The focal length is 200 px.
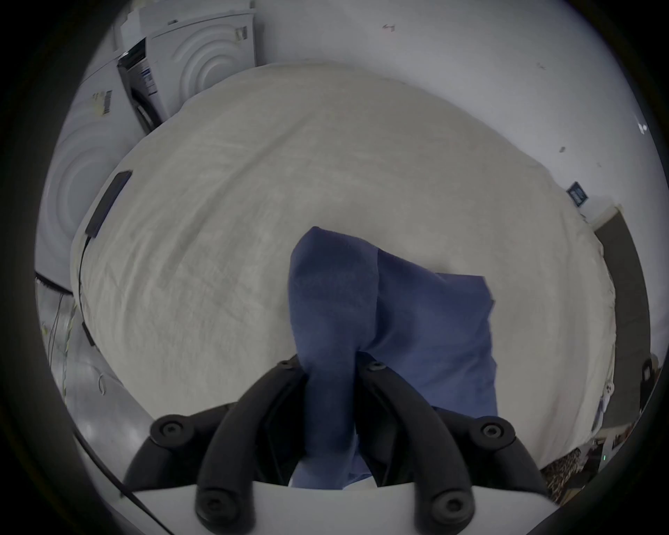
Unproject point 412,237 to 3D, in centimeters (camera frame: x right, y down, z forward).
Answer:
(9.4, -3.7, 22.9)

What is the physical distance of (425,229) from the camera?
0.773 ft

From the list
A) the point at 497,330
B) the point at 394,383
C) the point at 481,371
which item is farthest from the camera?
the point at 497,330

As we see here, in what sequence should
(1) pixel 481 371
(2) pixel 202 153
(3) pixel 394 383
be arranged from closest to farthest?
(3) pixel 394 383 < (1) pixel 481 371 < (2) pixel 202 153

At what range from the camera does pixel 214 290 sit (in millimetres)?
184

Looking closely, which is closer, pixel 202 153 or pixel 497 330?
pixel 497 330

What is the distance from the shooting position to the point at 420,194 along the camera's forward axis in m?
0.257

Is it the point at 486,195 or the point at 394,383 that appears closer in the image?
the point at 394,383

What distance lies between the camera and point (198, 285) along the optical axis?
18.4 cm

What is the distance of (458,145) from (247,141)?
0.451m

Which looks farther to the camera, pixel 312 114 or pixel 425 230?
pixel 312 114

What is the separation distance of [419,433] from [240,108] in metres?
0.554

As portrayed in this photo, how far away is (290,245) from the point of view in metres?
0.210

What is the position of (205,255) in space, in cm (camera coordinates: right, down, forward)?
(-15.0, -1.4, 19.6)

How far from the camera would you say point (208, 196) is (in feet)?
0.733

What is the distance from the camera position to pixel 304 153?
264mm

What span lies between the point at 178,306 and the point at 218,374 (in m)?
0.089

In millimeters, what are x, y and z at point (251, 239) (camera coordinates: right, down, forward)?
(-94, -32, 207)

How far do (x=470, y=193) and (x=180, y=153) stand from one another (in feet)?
1.775

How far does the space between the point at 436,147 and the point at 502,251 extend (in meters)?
0.242

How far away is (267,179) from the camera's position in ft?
0.786

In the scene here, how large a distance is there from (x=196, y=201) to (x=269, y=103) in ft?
1.000

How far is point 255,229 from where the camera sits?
8.36 inches
